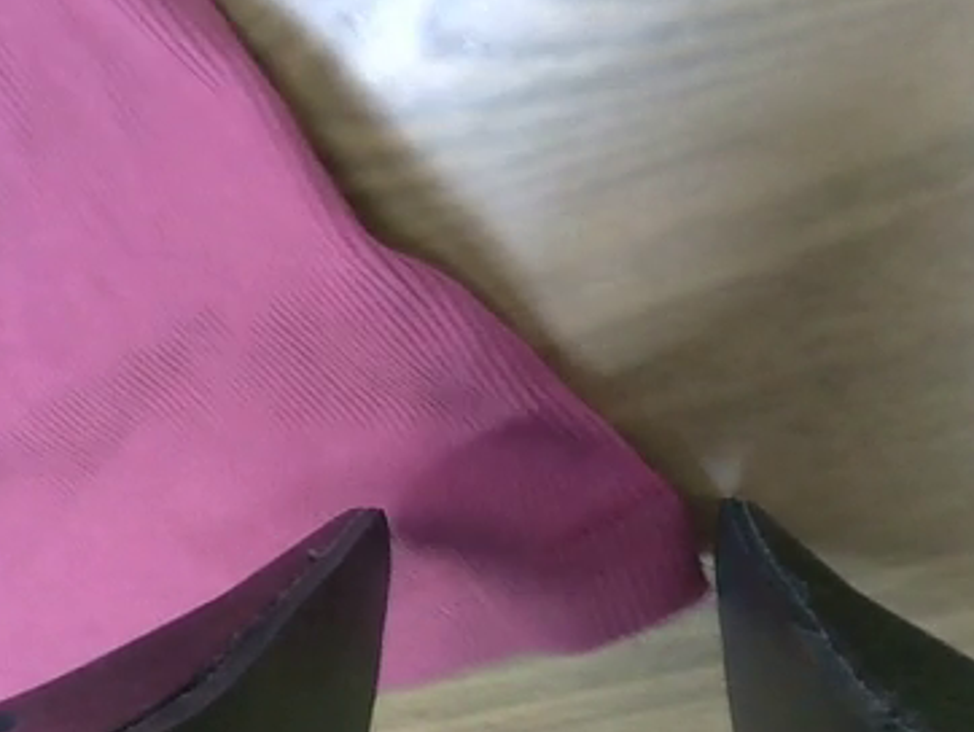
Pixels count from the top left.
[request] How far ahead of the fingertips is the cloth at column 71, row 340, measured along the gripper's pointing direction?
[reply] Something like 1.6 inches.
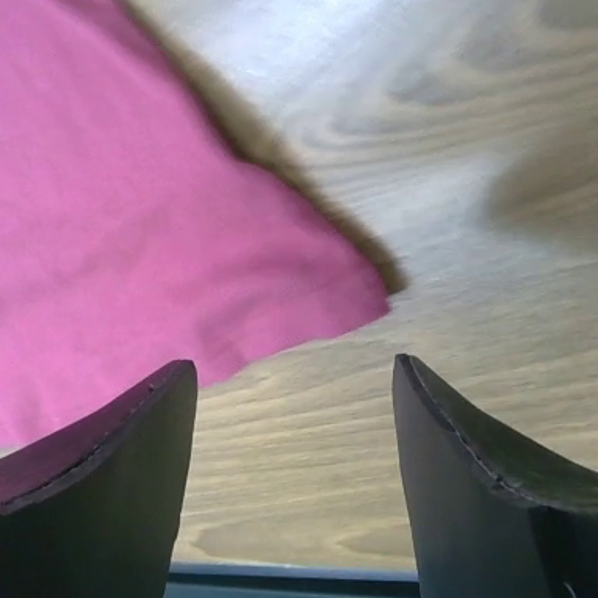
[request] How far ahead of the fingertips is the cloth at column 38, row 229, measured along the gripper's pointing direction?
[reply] Something like 4.4 inches.
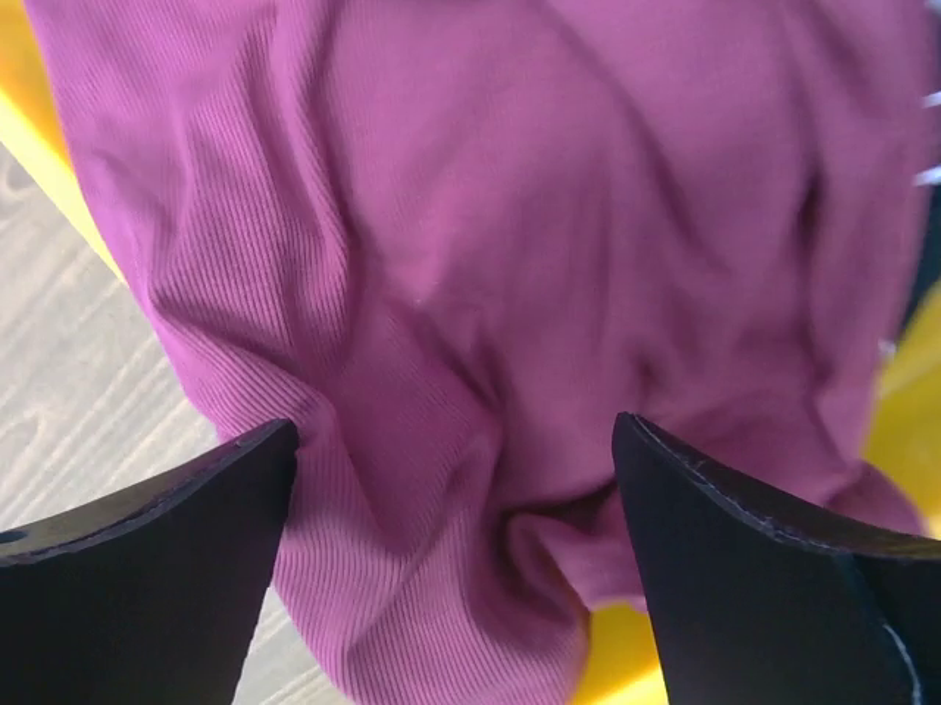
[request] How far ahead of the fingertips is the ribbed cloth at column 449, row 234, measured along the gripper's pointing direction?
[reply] Something like 1.8 inches.
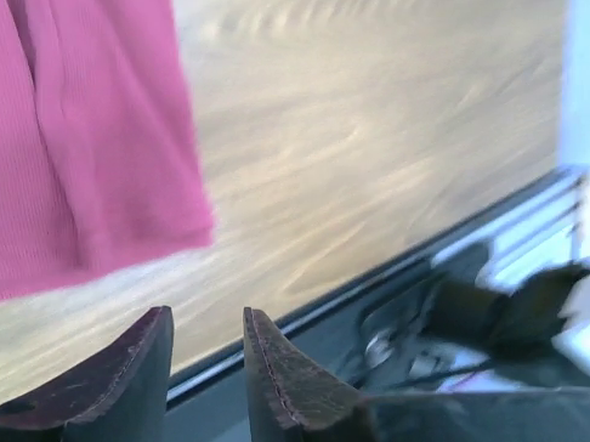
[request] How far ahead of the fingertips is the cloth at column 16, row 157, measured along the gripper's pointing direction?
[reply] Something like 3.7 inches.
